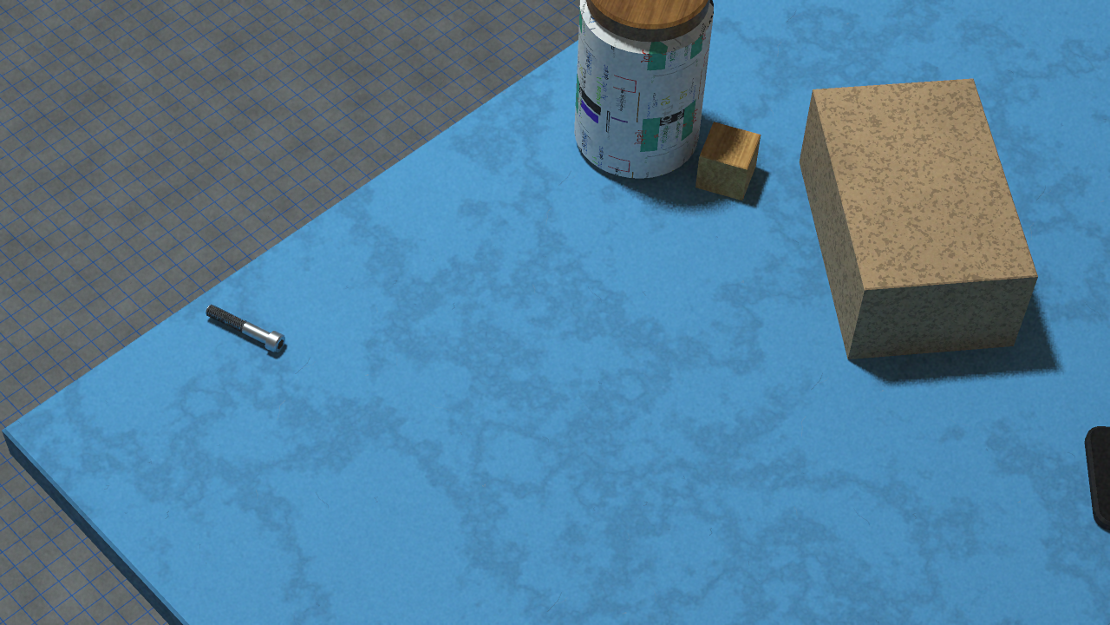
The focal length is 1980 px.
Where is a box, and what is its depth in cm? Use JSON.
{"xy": [915, 219], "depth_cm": 120.4}
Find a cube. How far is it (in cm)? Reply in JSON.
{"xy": [728, 161], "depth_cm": 128.2}
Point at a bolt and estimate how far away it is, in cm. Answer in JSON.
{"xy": [248, 328], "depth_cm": 122.1}
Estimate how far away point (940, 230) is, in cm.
119.9
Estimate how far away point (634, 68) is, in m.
1.22
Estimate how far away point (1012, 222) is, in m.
1.20
